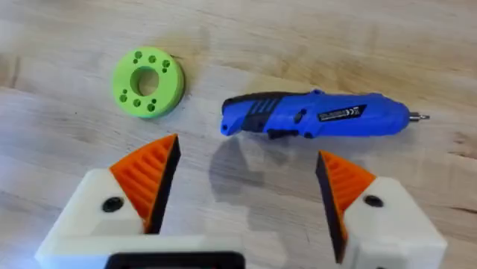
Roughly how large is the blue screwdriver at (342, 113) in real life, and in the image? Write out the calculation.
Actual size ≈ 20.2 cm
Edges: (222, 115), (412, 112)
Size in pixels = √((412 − 222)² + (115 − 112)²) = 190 px
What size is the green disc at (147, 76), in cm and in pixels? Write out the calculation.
Actual size ≈ 8.8 cm
Edges: (147, 47), (147, 117)
Size in pixels = 117 − 47 = 70 px
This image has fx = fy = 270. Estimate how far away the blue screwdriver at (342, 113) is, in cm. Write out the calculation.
Depth = focal length × actual size / size in pixels = 270 × 20.2 / 190 = 28.7 cm
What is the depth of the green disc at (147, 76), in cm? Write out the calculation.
Depth = focal length × actual size / size in pixels = 270 × 8.8 / 70 = 33.9 cm
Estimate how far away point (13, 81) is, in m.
0.382
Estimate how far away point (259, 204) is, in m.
0.331
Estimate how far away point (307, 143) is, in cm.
32.9
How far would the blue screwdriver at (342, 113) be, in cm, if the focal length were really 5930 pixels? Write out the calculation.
Depth = focal length × actual size / size in pixels = 5930 × 20.2 / 190 = 630.5 cm
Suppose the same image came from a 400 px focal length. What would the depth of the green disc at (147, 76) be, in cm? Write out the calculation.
Depth = focal length × actual size / size in pixels = 400 × 8.8 / 70 = 50.3 cm
